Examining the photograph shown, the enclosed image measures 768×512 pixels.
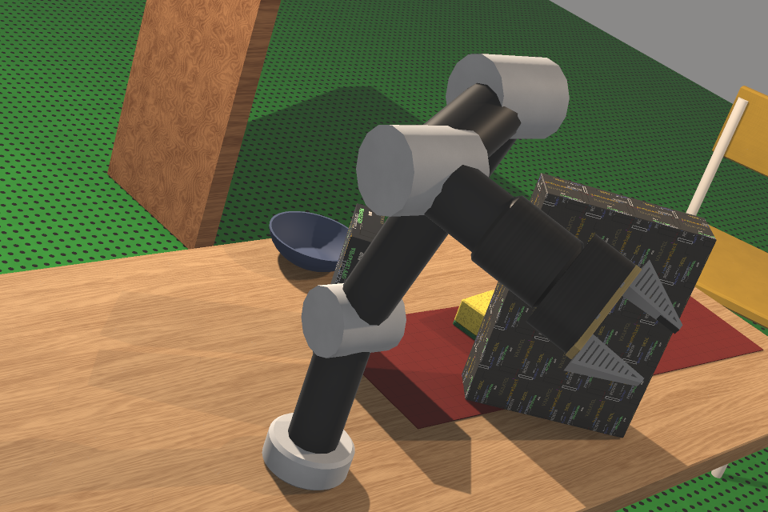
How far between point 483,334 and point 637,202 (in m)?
0.24

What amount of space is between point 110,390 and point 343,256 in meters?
0.31

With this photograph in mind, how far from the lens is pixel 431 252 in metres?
1.19

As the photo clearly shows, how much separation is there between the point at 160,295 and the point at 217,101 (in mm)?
1877

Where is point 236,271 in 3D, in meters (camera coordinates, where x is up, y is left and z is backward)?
(-0.020, 0.189, -1.666)

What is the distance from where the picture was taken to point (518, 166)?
4.84 m

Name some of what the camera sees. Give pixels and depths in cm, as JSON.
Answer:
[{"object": "bowl", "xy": [308, 239], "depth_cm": 178.6}]

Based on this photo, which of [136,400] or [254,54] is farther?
[254,54]

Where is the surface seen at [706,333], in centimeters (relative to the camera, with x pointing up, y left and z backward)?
(-11.4, -47.5, -192.4)

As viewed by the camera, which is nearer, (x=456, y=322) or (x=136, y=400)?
(x=136, y=400)

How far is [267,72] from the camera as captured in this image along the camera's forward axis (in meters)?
4.92

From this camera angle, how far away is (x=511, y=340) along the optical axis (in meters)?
1.52

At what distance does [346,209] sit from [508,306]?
8.505 ft

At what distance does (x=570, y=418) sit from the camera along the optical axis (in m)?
1.57

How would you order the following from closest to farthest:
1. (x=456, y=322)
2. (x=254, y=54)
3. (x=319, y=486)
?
1. (x=319, y=486)
2. (x=456, y=322)
3. (x=254, y=54)

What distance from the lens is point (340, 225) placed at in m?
1.79

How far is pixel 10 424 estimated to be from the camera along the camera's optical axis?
4.164 ft

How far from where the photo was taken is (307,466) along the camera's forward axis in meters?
1.30
